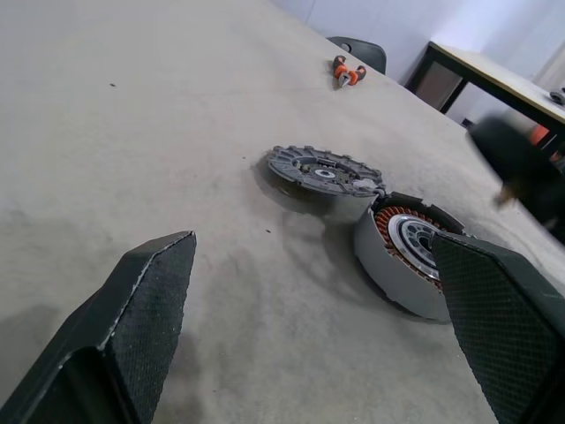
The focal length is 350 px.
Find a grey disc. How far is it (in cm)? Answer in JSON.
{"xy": [327, 172], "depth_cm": 24.4}
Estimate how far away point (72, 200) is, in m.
0.158
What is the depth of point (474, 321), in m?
0.081
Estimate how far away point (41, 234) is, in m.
0.139
